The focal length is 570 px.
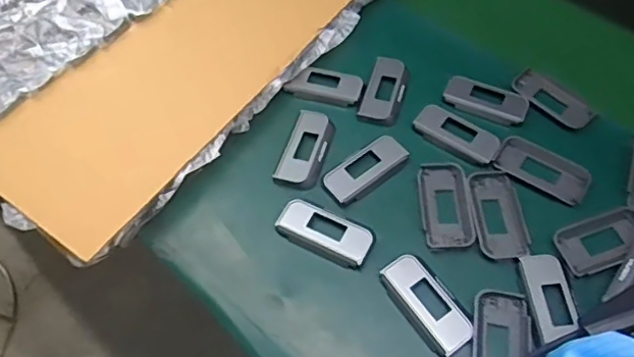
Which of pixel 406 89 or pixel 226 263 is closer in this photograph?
pixel 226 263

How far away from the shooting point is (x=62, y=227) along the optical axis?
440 millimetres

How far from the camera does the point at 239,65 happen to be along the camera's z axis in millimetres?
520

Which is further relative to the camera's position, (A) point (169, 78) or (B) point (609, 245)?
(A) point (169, 78)

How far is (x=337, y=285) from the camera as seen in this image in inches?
17.21

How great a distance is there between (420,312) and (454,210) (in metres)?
0.092

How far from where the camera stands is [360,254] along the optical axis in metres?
0.433

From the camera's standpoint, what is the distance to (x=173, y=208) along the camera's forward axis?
0.469m

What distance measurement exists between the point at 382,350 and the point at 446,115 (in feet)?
0.686

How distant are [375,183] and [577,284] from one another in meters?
0.170

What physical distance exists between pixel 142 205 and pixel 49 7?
0.838 ft

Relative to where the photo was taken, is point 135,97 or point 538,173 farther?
point 135,97

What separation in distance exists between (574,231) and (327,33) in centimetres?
28.3

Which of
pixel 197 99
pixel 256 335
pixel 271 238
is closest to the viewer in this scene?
pixel 256 335

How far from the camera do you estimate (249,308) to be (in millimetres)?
428

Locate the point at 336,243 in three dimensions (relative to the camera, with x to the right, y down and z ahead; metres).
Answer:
(0.016, 0.049, 0.441)

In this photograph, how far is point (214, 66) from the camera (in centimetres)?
52.3

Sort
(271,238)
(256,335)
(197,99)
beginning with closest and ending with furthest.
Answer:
(256,335) < (271,238) < (197,99)

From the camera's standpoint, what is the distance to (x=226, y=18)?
0.552m

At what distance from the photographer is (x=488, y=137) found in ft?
1.586

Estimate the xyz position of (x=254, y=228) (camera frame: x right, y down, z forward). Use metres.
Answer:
(-0.050, 0.039, 0.462)

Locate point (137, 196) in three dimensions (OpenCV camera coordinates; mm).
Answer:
(-141, 13, 455)
